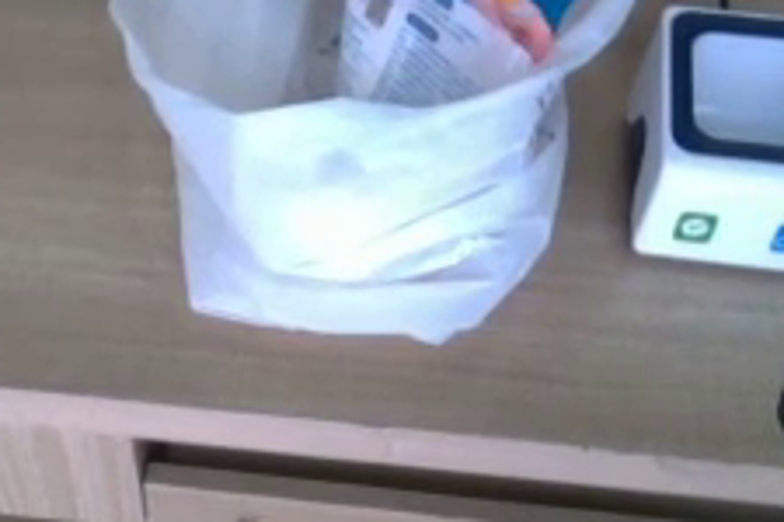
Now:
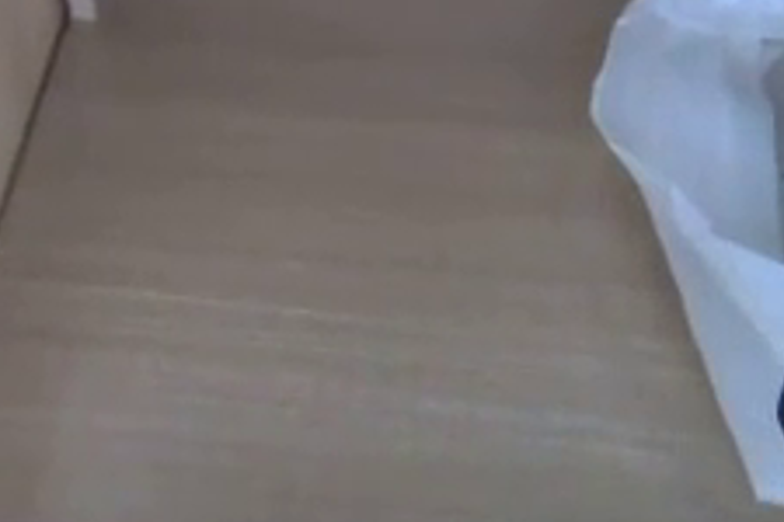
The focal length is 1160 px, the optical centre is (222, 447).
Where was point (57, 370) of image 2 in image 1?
out of view
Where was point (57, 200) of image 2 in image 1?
out of view
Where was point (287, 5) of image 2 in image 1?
out of view
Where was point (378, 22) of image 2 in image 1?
out of view
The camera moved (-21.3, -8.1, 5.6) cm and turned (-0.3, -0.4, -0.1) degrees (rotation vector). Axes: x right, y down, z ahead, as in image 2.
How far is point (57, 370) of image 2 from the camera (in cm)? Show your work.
Same point in image 1: out of view, so can't triangulate
Estimated depth ≈ 49.3 cm
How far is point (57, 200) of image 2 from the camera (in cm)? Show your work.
Same point in image 1: out of view, so can't triangulate
Estimated depth ≈ 54.7 cm
